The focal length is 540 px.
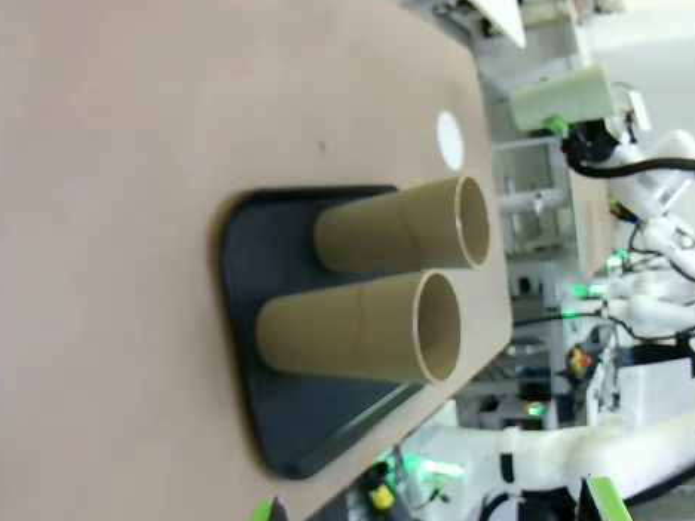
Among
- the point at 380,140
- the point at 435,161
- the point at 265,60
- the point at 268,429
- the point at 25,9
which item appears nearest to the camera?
the point at 25,9

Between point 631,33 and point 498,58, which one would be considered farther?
point 498,58

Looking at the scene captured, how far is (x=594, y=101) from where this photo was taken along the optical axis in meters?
0.74

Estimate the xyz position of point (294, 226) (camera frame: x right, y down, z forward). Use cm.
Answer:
(-5.1, -3.3, 51.8)

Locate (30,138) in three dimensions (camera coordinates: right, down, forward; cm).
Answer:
(-20.4, -8.1, 30.1)

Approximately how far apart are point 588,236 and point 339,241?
6.387 feet

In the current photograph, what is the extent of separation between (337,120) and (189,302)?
29.2cm

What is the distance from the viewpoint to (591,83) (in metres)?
0.74

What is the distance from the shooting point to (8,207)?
0.940 feet

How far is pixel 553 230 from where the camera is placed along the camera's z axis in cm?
315.2

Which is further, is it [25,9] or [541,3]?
[541,3]

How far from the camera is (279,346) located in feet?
1.43

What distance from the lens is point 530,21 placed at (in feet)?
11.22

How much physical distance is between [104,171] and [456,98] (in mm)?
711

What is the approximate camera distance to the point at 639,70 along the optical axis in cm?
360.1

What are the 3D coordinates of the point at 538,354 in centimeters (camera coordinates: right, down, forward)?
(97.3, 47.3, 262.7)

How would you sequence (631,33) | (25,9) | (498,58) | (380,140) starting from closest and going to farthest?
(25,9) < (380,140) < (631,33) < (498,58)

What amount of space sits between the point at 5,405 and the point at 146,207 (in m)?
0.17

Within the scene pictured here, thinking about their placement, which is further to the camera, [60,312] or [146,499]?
[146,499]

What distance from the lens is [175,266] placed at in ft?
1.30

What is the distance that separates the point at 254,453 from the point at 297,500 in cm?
7.5

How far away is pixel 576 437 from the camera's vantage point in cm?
86.4

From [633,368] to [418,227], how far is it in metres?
2.22
